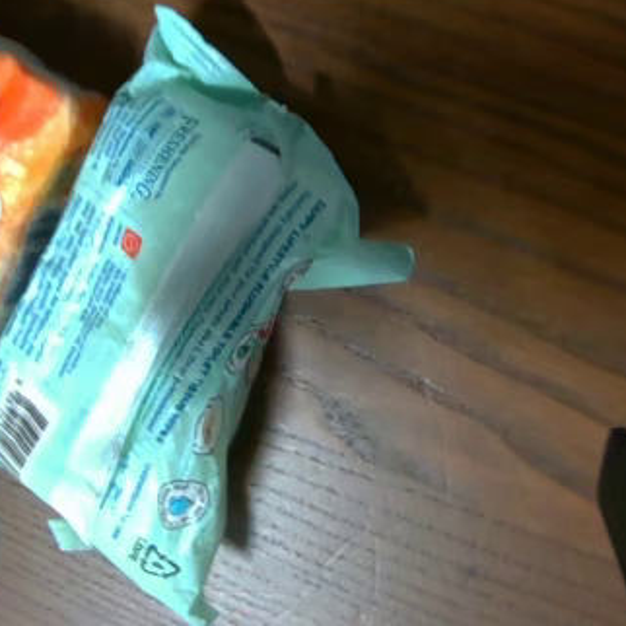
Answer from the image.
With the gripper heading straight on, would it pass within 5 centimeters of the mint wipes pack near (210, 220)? Yes
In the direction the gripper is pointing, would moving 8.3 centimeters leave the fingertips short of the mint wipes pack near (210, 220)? No
